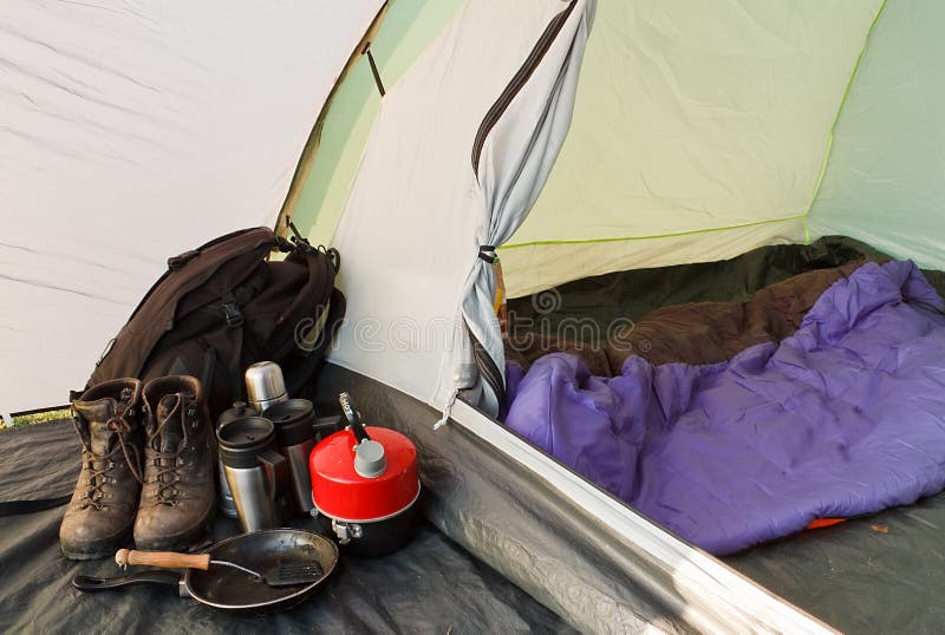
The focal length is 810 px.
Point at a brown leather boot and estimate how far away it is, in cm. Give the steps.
Pixel: (104, 471)
Endpoints: (92, 558), (118, 379)
Apparent span = √((118 − 92)² + (558 − 379)²) = 181 px
Real span ≈ 25.6 cm
Distance = focal length × real span / apparent span = 810 × 25.6 / 181 = 114.6 cm
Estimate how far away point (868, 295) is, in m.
1.664
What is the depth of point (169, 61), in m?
1.444
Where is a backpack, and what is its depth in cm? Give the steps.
Pixel: (232, 316)
Endpoints: (73, 394), (333, 281)
Apparent span = √((333 − 73)² + (394 − 281)²) = 283 px
Real span ≈ 47.2 cm
Distance = focal length × real span / apparent span = 810 × 47.2 / 283 = 135.1 cm
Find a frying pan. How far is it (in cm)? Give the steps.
Pixel: (238, 581)
Endpoints: (77, 588), (337, 557)
Apparent span = √((337 − 77)² + (588 − 557)²) = 262 px
Real span ≈ 34.0 cm
Distance = focal length × real span / apparent span = 810 × 34.0 / 262 = 105.1 cm
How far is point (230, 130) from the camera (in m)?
1.572
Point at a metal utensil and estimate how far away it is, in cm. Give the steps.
Pixel: (207, 561)
Endpoints: (115, 554), (320, 575)
Apparent span = √((320 − 115)² + (575 − 554)²) = 206 px
Real span ≈ 26.3 cm
Distance = focal length × real span / apparent span = 810 × 26.3 / 206 = 103.4 cm
